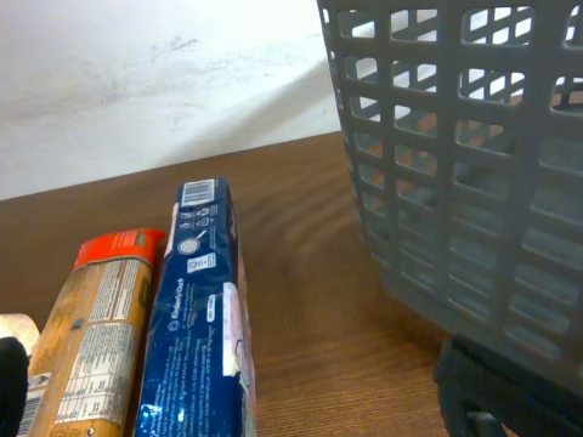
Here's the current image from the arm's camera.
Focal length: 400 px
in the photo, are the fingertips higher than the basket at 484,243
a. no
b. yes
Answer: a.
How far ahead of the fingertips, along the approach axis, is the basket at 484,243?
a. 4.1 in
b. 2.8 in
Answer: a.
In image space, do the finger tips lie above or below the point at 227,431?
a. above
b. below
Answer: a.
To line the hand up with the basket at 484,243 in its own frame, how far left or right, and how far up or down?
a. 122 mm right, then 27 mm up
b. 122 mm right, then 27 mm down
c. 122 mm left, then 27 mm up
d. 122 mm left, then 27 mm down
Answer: b.
